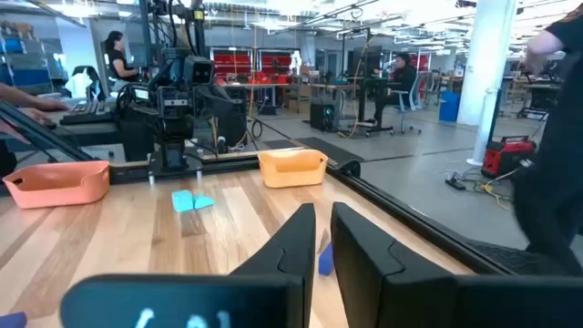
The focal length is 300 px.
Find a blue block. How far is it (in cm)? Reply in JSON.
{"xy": [324, 261], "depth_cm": 38.5}
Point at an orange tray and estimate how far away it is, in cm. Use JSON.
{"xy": [37, 192], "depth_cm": 53.7}
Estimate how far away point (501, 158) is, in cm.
317.8
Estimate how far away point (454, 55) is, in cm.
479.8
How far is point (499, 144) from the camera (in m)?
3.24
